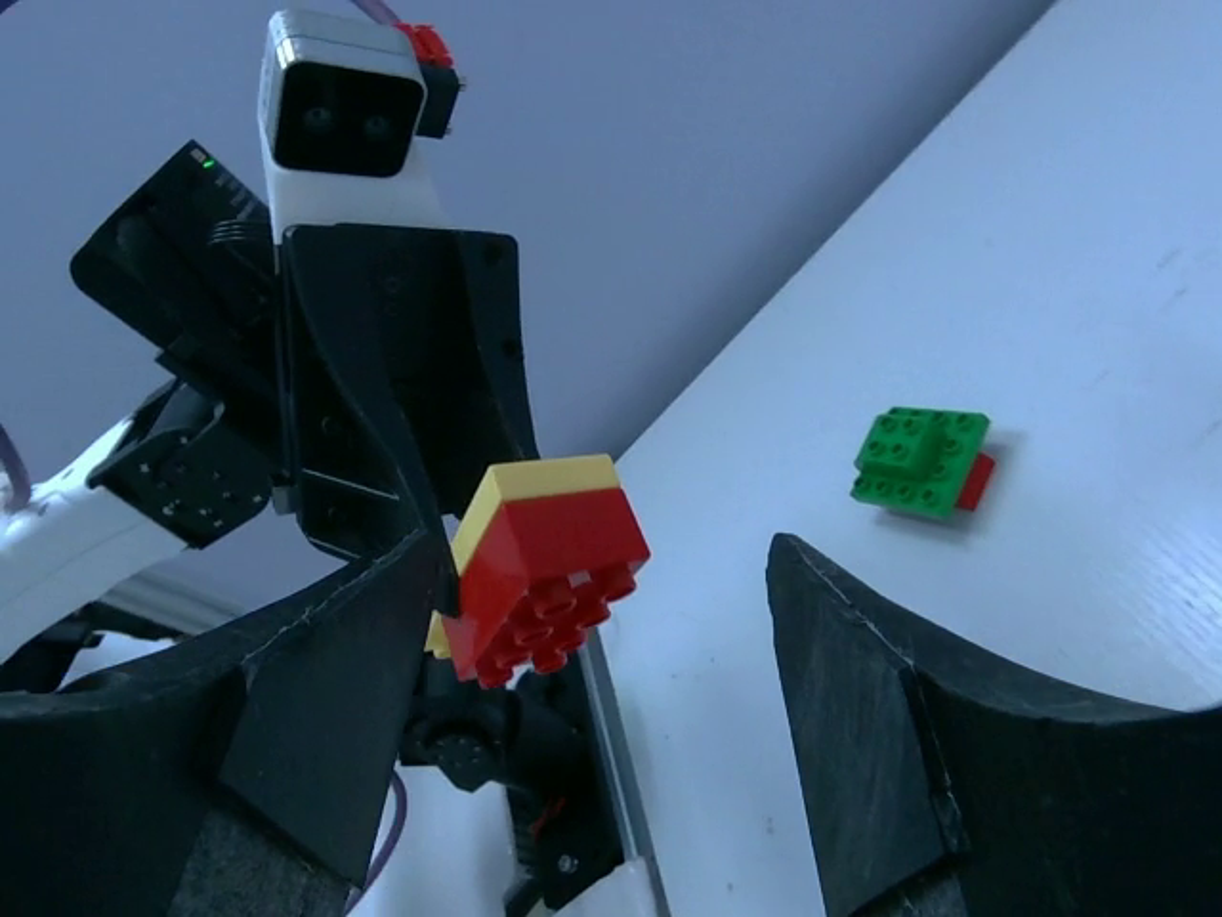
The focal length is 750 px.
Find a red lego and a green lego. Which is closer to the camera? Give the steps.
Red lego: pixel (562, 554), depth ≈ 16.4 cm
Green lego: pixel (919, 453), depth ≈ 40.7 cm
Depths: 16.4 < 40.7
Closer to the camera: red lego
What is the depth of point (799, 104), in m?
0.627
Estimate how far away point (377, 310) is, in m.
0.242
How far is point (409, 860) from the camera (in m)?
0.653
